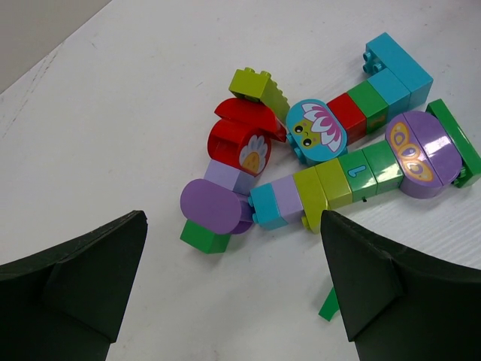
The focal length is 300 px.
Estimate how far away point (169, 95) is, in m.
0.362
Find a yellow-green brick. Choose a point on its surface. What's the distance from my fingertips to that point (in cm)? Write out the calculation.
Where the fingertips would meet: at (231, 216), depth ≈ 14.9 cm
Yellow-green brick: at (333, 180), depth ≈ 22.9 cm
Forward = object depth − fingertip depth = 22.9 − 14.9 = 8.0 cm
Right of the fingertips ≈ 7.6 cm
Down from the fingertips ≈ -2.0 cm
Total distance = √(forward² + right² + down²) = √(8.0² + 7.6² + (-2.0)²) = 11.2 cm
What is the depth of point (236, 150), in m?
0.242
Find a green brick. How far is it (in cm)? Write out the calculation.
Position in the image: (364, 95)
Edge pixels: (360, 83), (381, 126)
Apparent size = √((381 − 360)² + (126 − 83)²) = 48 px
Physical size ≈ 4.1 cm
Depth = focal length × physical size / apparent size = 300 × 4.1 / 48 = 25.6 cm
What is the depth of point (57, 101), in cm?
44.0
